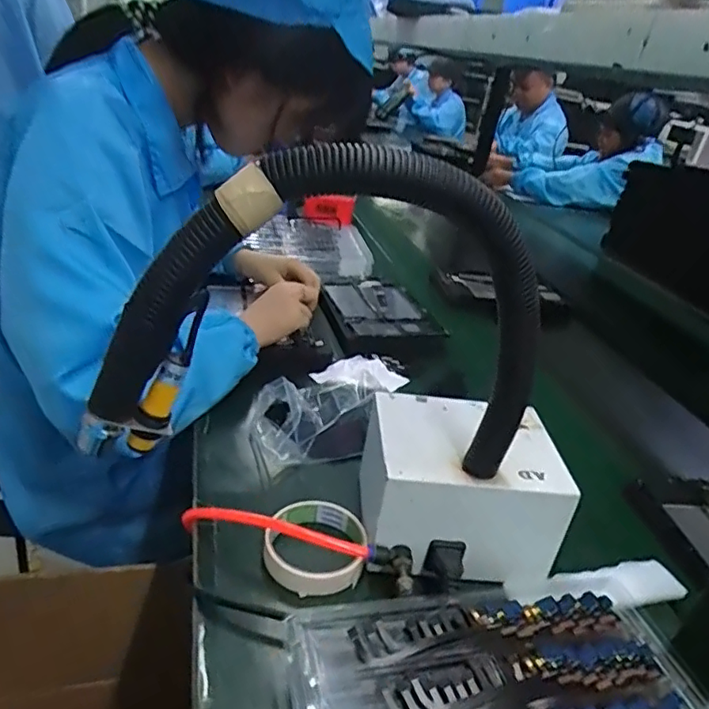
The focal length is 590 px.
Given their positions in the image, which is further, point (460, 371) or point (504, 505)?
point (460, 371)

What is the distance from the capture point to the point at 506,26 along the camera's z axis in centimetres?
77.1

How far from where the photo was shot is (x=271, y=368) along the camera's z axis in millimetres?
756

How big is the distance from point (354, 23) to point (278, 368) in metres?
0.410

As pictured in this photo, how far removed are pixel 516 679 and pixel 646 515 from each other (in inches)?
14.85

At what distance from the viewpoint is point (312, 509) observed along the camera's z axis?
0.534 metres

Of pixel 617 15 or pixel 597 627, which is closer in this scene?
pixel 597 627

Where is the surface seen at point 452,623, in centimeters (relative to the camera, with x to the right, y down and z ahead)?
(6.8, 18.7, 41.0)

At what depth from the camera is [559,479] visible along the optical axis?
0.471 m

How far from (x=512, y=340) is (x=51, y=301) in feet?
1.497

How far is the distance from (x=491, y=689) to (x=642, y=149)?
2050mm

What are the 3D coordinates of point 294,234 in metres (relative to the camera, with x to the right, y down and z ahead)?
(-0.118, -0.236, 1.157)

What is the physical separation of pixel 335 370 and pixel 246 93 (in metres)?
0.356

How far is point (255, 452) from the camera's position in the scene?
62.6 centimetres

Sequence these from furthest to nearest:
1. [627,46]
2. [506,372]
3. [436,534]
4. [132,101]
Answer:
[132,101] → [627,46] → [436,534] → [506,372]

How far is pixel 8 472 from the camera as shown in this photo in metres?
0.841

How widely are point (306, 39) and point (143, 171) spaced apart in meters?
0.227

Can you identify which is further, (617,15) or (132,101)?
(132,101)

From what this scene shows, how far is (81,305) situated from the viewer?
580 mm

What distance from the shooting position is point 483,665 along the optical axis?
0.383 metres

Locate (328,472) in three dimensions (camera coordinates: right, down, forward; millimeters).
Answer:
(-27, 124, 616)

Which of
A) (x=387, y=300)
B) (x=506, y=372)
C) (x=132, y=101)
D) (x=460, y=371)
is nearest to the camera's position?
(x=506, y=372)

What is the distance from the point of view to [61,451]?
0.754 m
